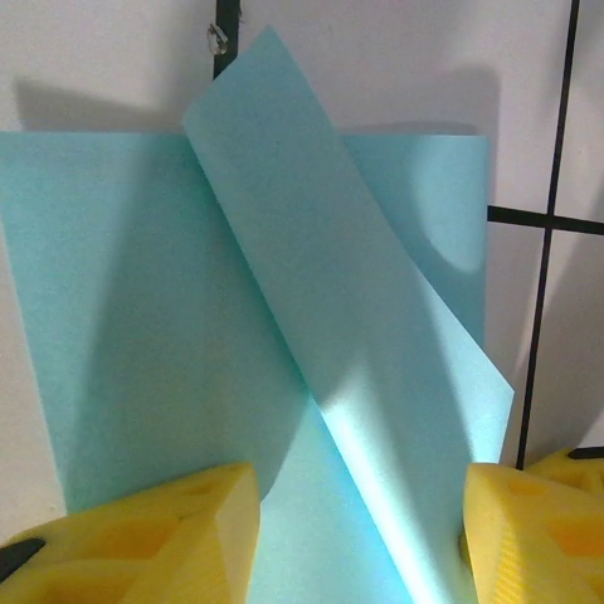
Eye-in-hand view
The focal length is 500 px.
The lateral shift required before the jaws line up with the paper @ 327,327 is 0.2 inches to the left.
Seen from the hand camera, aiming at the paper @ 327,327 calls for a shift up.
